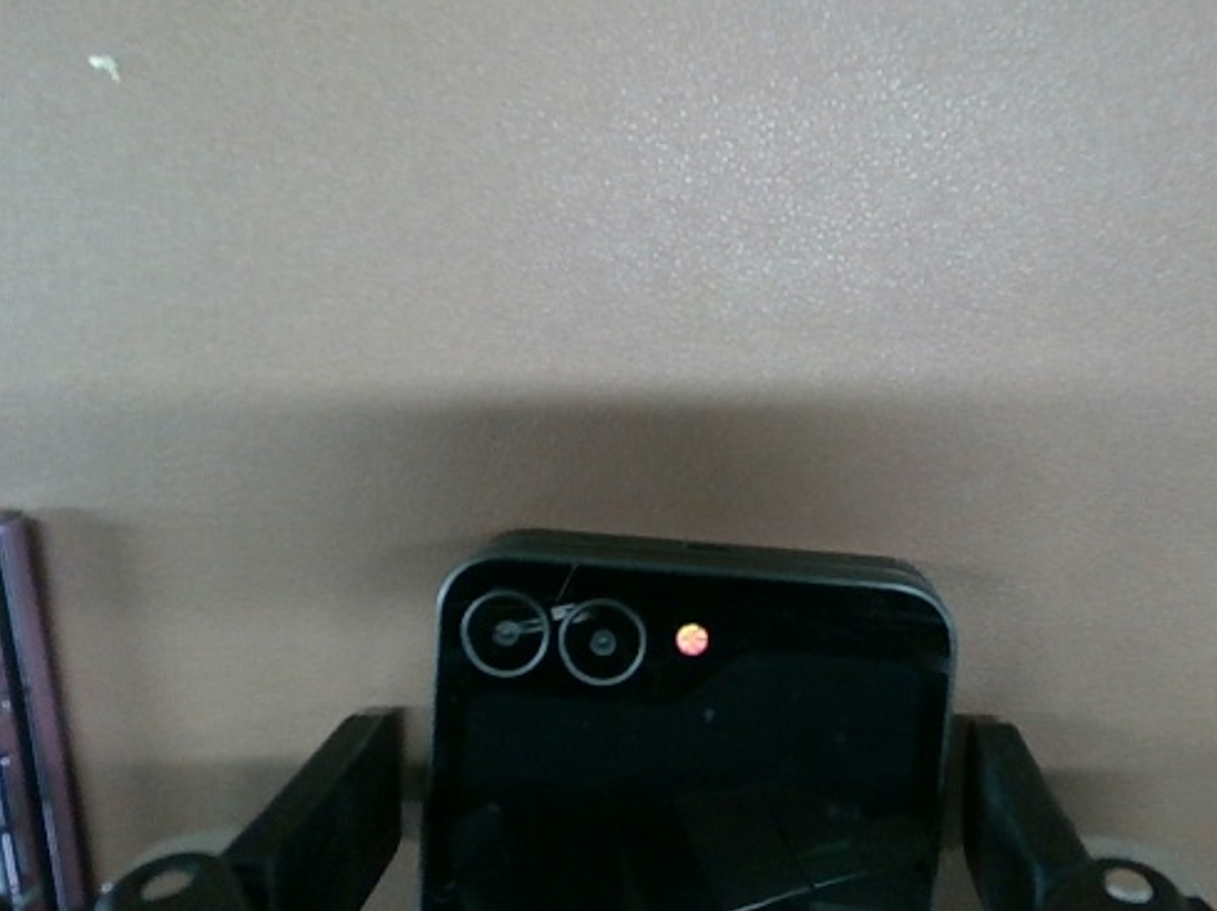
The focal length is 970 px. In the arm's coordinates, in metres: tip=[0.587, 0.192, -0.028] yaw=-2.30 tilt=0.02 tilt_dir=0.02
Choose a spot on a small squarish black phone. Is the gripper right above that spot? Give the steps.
Small squarish black phone: pixel (701, 703)
Going straight down, the gripper lands at: (685, 741)
Error right in the image: about 0.005 m
Error up in the image: about 0.020 m
Image right, in the arm's axes = (cos(yaw), sin(yaw)) = (cos(-2.30), sin(-2.30)) = (-0.666, -0.746)
Image up, in the arm's axes = (-sin(yaw), cos(yaw)) = (0.746, -0.666)
Move = error right * image right + error up * image up = 0.005 * (-0.666, -0.746) + 0.020 * (0.746, -0.666) = (0.012, -0.017) m
Goal = tip + move = (0.587, 0.192) + (0.012, -0.017) = (0.599, 0.175) m
Length of the move = sqrt(0.012^2 + (-0.017)^2) = 0.021 m
Lined up (within 0.02 m)? 0.021 >= 0.02, so no
